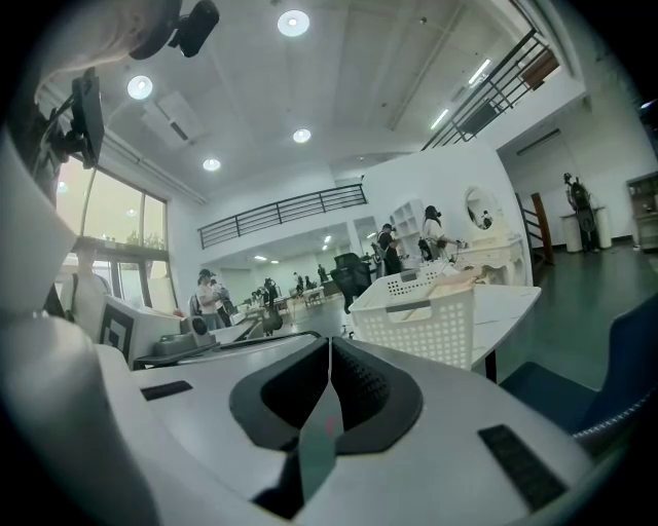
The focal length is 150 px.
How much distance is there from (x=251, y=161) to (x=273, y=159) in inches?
30.80

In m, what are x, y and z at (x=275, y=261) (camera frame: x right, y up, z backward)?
(-2.034, -0.002, -5.518)

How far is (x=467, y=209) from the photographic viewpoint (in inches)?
69.78

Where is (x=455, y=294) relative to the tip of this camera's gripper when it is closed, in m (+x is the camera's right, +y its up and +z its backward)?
(0.216, -0.002, -0.107)

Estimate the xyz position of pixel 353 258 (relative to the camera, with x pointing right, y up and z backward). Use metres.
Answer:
(0.245, 0.032, -1.634)

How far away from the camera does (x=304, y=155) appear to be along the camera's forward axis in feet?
15.93

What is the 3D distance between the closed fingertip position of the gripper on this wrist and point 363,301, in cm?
31.8

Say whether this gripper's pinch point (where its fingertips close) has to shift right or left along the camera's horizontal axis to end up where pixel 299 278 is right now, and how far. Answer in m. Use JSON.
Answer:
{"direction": "left", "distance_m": 1.101}

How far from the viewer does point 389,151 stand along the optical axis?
5.02m

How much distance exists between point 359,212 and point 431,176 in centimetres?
269.3

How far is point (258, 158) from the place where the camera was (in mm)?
4411

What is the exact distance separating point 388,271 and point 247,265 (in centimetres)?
488.1

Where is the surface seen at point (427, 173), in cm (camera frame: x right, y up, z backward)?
(172.8, 157.6, -227.1)

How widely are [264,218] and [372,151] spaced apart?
4.61m

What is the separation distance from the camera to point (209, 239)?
4.51m

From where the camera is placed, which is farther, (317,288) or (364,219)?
(317,288)

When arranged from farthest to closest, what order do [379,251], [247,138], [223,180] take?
[223,180] → [247,138] → [379,251]

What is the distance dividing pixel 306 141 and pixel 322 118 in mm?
914

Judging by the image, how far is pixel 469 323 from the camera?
0.21m

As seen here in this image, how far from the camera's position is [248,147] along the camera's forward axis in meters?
3.94

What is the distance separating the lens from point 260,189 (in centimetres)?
469.6

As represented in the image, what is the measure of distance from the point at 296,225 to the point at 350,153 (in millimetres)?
3321

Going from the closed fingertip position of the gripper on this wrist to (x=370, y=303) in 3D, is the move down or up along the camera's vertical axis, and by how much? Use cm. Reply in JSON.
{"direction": "down", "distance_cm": 7.3}

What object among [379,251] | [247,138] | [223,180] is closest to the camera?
[379,251]

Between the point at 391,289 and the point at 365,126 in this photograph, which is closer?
the point at 391,289

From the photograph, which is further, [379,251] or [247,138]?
[247,138]

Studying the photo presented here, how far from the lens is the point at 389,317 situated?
27.7 centimetres
